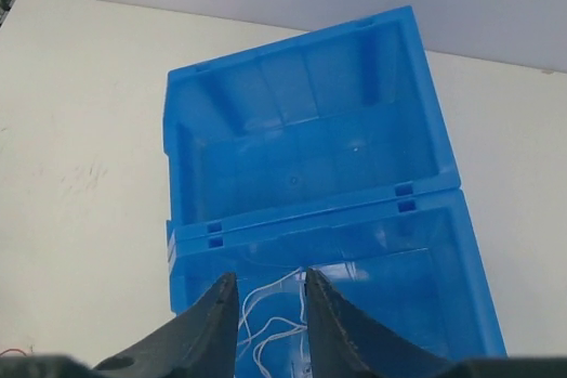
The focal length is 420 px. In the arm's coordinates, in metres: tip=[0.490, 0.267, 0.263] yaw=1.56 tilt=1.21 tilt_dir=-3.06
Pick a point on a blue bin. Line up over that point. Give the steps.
Blue bin: at (320, 120)
Where the gripper would land: (340, 332)
Gap right in the image ≈ -0.009 m
Gap up in the image ≈ 0.208 m
Image right, in the arm's axes = (cos(yaw), sin(yaw)) = (cos(1.56), sin(1.56)) = (0.011, 1.000)
Image up, in the arm's axes = (-sin(yaw), cos(yaw)) = (-1.000, 0.011)
Move = gap right × image right + gap up × image up = -0.009 × (0.011, 1.000) + 0.208 × (-1.000, 0.011) = (-0.208, -0.007) m
New position = tip + move = (0.490, 0.267) + (-0.208, -0.007) = (0.282, 0.260) m
Distance to move = √((-0.208)² + (-0.007)²) = 0.208 m
Lined up to begin with (within 0.02 m)? 0.208 ≥ 0.02, so no
